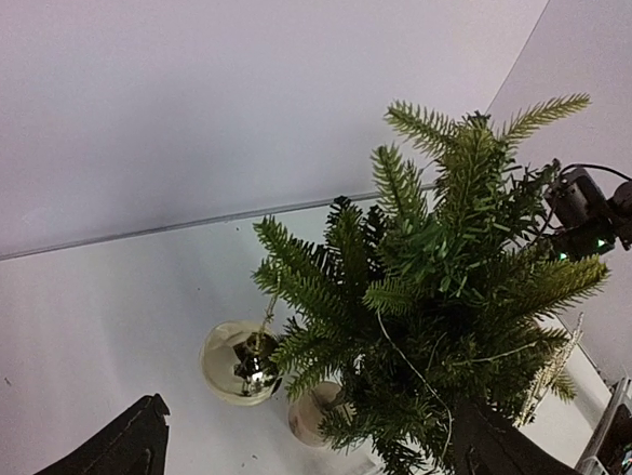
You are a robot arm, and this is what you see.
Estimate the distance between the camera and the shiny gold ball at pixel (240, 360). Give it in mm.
214
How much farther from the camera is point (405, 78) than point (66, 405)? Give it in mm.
283
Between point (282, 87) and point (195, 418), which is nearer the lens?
point (195, 418)
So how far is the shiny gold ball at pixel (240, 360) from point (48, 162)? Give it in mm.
387
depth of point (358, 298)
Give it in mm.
217
